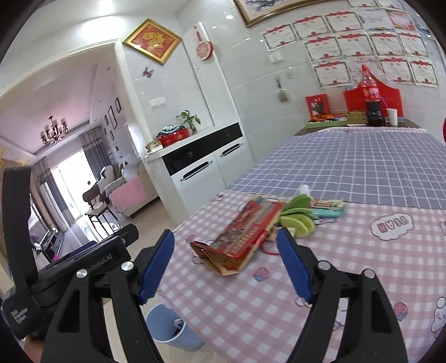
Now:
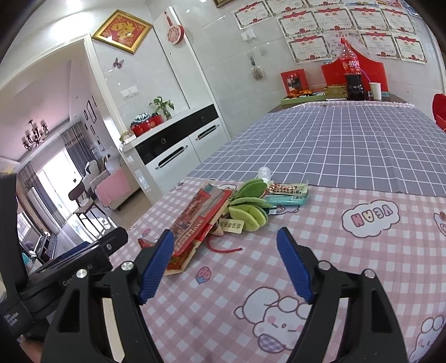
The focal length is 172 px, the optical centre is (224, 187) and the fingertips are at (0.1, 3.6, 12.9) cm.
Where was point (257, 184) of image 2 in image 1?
[304, 198]
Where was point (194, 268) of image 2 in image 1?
[250, 269]
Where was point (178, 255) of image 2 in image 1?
[236, 258]
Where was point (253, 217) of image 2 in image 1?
[305, 224]
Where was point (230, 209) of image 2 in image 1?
[283, 218]
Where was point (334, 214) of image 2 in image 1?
[364, 223]
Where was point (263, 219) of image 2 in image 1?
[312, 227]
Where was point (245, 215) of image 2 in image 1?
[297, 223]
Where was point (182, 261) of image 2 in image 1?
[238, 263]
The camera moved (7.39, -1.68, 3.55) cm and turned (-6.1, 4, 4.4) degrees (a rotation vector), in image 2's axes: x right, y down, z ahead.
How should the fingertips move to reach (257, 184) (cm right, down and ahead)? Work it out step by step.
Match in image 1: (304, 198)
Lens distortion: too large to triangulate
Estimated depth ≈ 26.6 cm
Right of the camera = (x − centre x) × depth / focal length = (257 − 224) × 26.6 / 172 = 5.1 cm
Down from the camera = (y − centre y) × depth / focal length = (184 − 187) × 26.6 / 172 = -0.5 cm
From the fingertips = (right, down, depth) − fingertips = (5.1, -0.5, 26.6) − (0.1, 3.6, 12.9) = (5.0, -4.1, 13.7) cm
Is that point where the fingertips would close? no
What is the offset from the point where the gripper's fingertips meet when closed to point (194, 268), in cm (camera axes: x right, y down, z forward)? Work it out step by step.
Match in image 1: (250, 269)
Lens distortion: too large to triangulate
Estimated depth ≈ 21.7 cm
Right of the camera ≈ -4.2 cm
Down from the camera ≈ 11.3 cm
From the fingertips = (right, down, depth) − fingertips = (-4.2, 11.3, 21.7) − (0.1, 3.6, 12.9) = (-4.3, 7.7, 8.8) cm
Is that point where the fingertips would close? no
